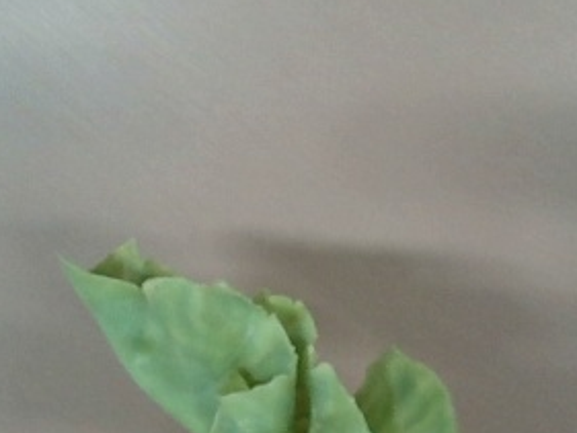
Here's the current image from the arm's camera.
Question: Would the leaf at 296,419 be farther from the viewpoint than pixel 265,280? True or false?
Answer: False

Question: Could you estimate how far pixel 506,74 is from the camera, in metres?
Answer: Depth: 0.220 metres.

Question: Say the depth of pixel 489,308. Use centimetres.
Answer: I'd say 23.1 centimetres.

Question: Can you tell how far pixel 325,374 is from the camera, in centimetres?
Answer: The depth is 15.1 centimetres.

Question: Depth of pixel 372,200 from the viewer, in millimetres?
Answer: Pixel 372,200 sits about 230 millimetres away.

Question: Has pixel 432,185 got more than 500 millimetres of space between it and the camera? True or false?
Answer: False

